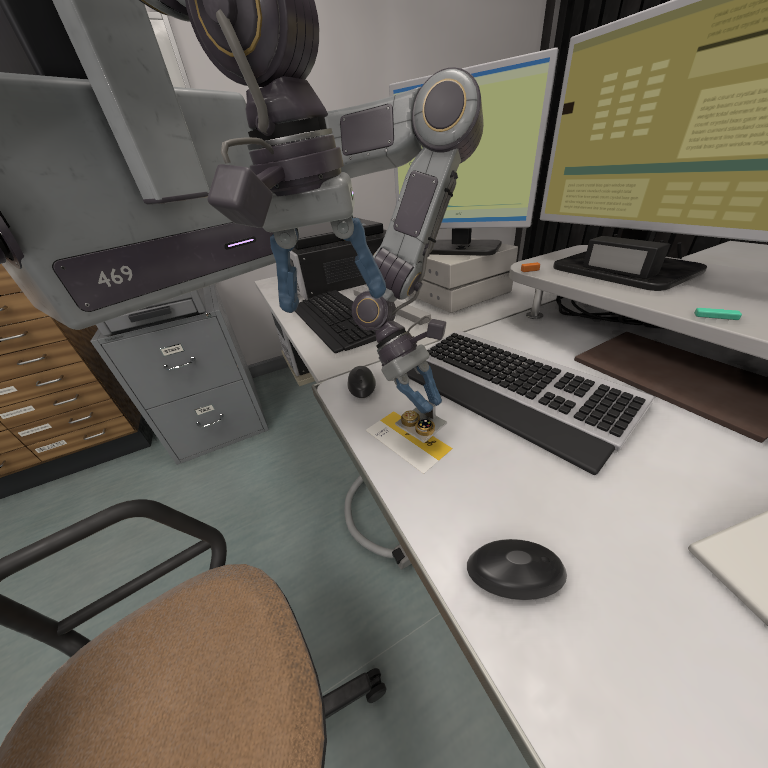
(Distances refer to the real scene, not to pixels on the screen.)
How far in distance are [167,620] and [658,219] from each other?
1261 millimetres

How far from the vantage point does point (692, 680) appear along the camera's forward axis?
295 mm

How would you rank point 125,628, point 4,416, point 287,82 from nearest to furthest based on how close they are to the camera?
point 287,82
point 125,628
point 4,416

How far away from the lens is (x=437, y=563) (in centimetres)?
40.0

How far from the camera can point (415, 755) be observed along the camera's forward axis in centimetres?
76.2

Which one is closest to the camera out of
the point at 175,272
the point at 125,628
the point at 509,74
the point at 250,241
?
the point at 175,272

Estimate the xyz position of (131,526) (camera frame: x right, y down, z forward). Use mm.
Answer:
(-1073, 606, 1351)

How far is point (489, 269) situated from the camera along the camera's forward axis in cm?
101.0

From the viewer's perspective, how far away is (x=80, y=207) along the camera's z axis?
12.39 inches

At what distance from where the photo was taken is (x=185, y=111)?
0.362 meters

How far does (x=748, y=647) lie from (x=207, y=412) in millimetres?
1754

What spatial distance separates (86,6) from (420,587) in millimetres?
1317

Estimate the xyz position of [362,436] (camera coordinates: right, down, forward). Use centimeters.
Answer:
(-4.0, 9.9, 59.8)

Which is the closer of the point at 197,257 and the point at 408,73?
the point at 197,257

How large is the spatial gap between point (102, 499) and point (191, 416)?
1.788ft

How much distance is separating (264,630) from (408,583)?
2.018 ft

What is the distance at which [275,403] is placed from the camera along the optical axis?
6.480 ft

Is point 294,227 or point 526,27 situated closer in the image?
point 294,227

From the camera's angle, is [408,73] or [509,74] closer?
[509,74]

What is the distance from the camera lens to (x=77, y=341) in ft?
4.576

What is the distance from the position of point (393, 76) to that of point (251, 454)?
222.3cm

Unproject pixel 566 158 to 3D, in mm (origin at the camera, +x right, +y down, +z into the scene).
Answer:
(438, -541, 762)

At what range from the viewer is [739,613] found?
1.088 feet
